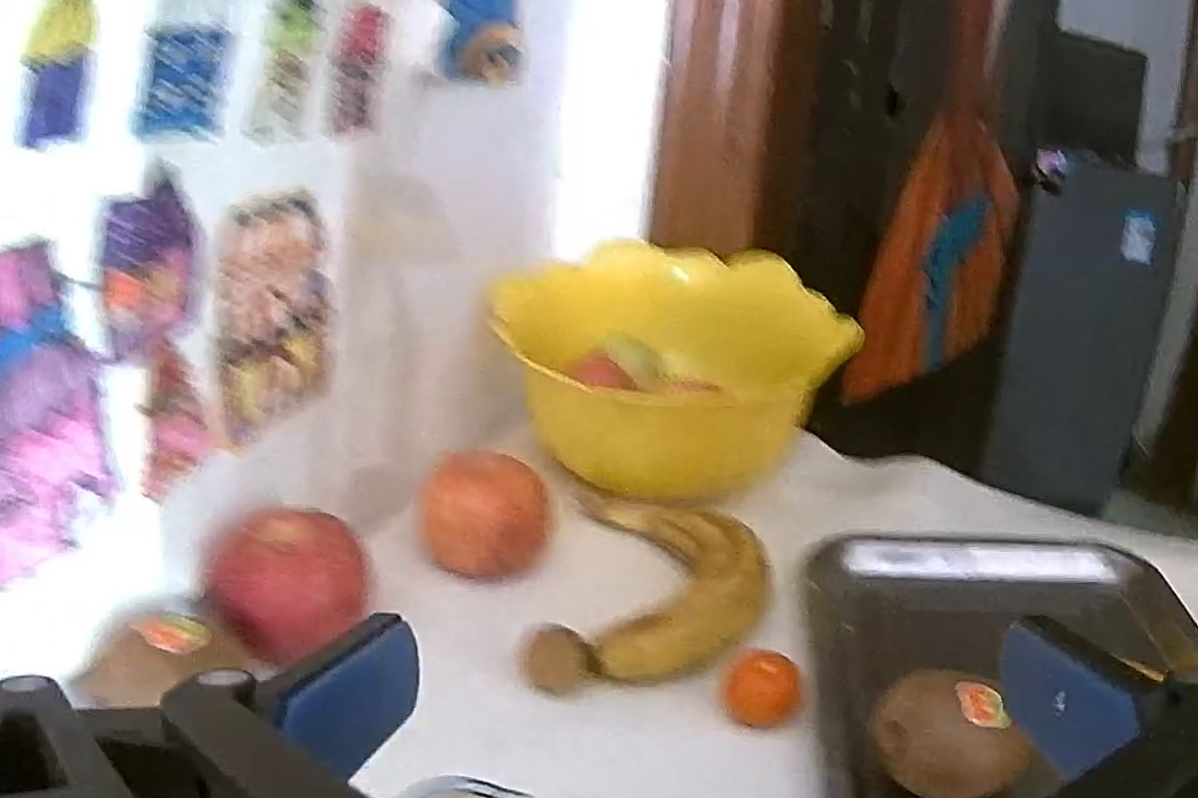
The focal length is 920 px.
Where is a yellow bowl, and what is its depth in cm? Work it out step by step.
Location: (741, 322)
Opposite edges: (530, 414), (834, 310)
Size in pixels = sqrt((834 - 530)**2 + (414 - 310)**2) = 321 px
Real size ~ 20.2 cm
Depth = focal length * real size / size in pixels = 920 * 20.2 / 321 = 57.9 cm
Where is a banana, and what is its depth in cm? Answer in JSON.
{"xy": [673, 638], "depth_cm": 37.9}
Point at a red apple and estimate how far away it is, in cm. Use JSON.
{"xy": [289, 572], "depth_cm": 33.1}
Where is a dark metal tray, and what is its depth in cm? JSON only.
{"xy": [891, 605], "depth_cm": 46.2}
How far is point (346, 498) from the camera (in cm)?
44.7
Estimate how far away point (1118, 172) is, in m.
1.784
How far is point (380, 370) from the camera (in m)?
0.460
